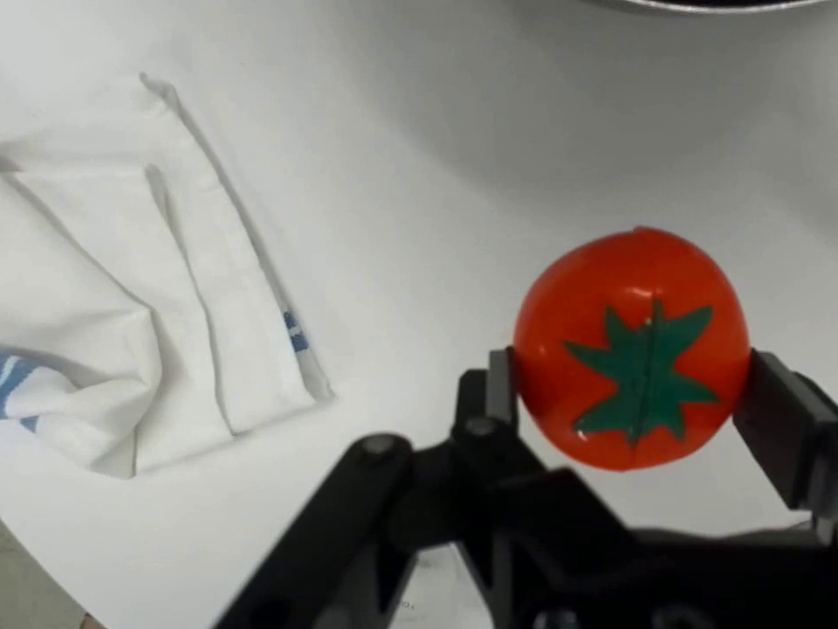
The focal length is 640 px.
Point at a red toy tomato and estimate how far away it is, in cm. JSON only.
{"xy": [638, 263], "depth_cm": 14.1}
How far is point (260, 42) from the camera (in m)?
0.30
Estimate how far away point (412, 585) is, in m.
0.40
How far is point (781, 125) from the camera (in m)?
0.30
